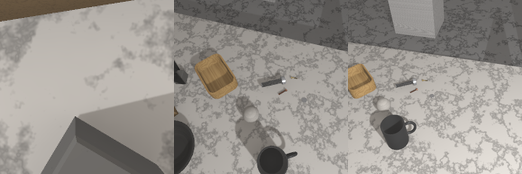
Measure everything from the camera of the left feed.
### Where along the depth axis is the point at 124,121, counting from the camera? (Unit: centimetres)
13.9 cm

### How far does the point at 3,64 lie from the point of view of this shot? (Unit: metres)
0.136 m

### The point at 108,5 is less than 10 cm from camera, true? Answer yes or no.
no

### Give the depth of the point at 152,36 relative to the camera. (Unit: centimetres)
13.8 cm

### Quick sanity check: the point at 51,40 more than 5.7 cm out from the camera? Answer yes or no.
yes

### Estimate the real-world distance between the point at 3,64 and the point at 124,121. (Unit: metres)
0.058 m

